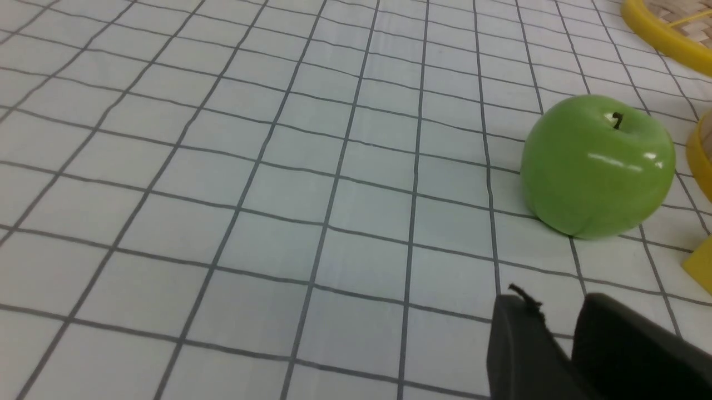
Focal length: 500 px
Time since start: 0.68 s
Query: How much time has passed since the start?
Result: 0.68 seconds have passed since the start.
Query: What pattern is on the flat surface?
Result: A grid of dark lines.
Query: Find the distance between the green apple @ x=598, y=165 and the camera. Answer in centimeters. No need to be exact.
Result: 26
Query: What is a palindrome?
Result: A palindrome is a word or phrase that reads the same forwards and backwards.
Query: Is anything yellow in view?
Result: Yes, at the right edge.
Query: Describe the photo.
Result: A green apple sits on a white surface with a dark grid, with yellow items at the right edge and a dark gripper at the bottom right.
